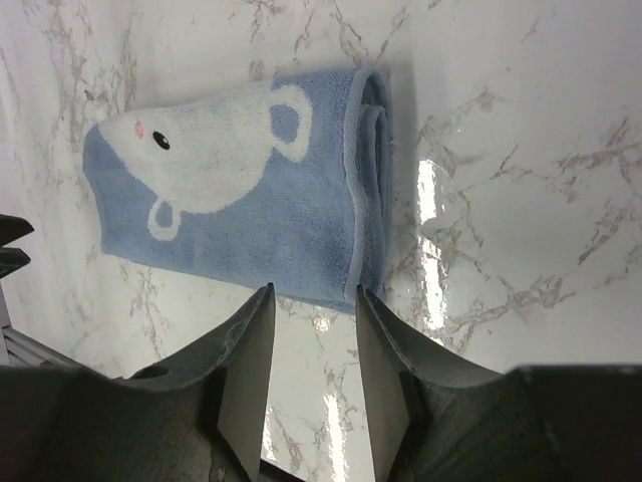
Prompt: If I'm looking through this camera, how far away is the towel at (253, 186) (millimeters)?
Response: Around 221 mm.

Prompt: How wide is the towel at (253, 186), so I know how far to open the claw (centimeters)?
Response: Around 11.0 cm.

